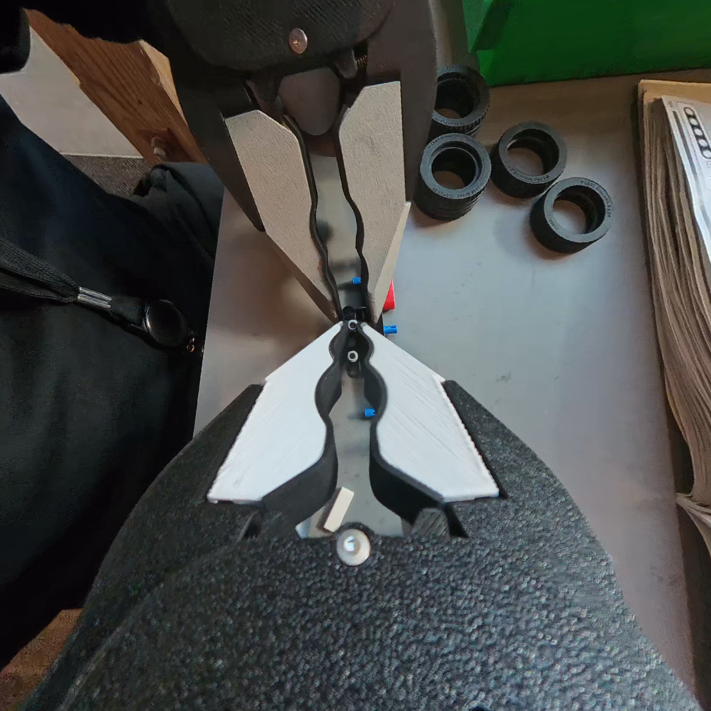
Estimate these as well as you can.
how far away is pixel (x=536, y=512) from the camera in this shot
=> Around 0.061 m.
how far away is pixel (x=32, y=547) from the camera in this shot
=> Around 0.144 m.
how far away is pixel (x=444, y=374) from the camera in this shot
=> Around 0.181 m.
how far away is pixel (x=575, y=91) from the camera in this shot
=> Around 0.200 m.
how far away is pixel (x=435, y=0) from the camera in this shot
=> Around 0.208 m.
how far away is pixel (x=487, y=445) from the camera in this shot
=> Around 0.075 m.
